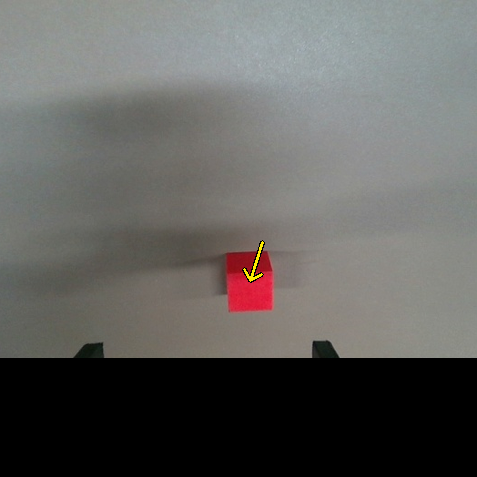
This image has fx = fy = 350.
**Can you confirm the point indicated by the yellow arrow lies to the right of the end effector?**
Yes

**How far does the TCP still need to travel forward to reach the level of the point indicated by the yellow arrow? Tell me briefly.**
Roughly 4.0 in ahead of the tips.

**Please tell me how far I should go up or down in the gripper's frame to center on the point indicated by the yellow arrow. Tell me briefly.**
Approximately 0.1 in up.

